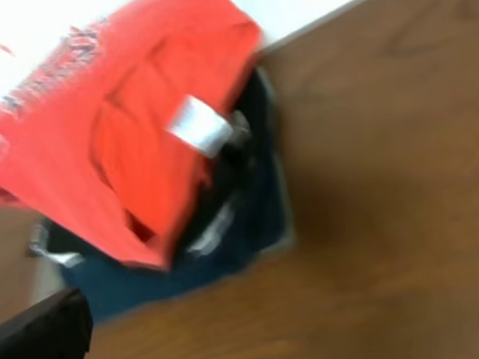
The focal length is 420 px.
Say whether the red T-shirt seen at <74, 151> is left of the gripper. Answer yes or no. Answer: yes
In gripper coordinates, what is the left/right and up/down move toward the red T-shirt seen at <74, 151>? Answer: left 0.158 m, down 0.058 m
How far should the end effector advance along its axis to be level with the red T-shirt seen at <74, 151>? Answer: about 0.208 m
